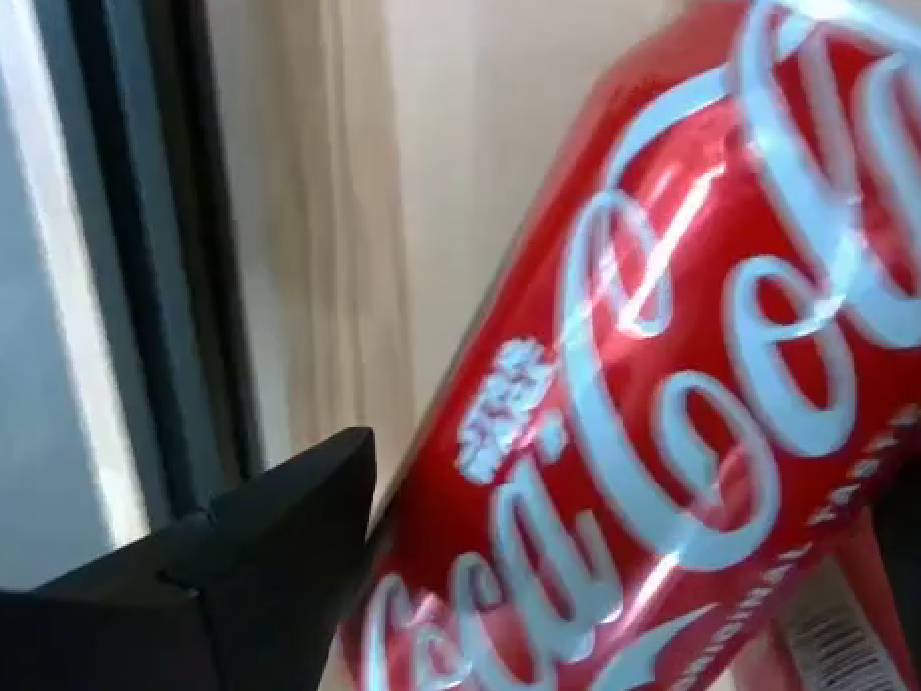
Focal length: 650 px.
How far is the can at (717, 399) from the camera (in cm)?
7.6
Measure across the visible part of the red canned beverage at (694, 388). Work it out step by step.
Real size ≈ 5.0 cm
Endpoints: (499, 289), (877, 482)
Size in pixels = sqrt((877 - 499)^2 + (482 - 289)^2) = 424 px
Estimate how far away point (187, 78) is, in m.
0.120
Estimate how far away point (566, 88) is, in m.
0.116
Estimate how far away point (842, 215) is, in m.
0.062
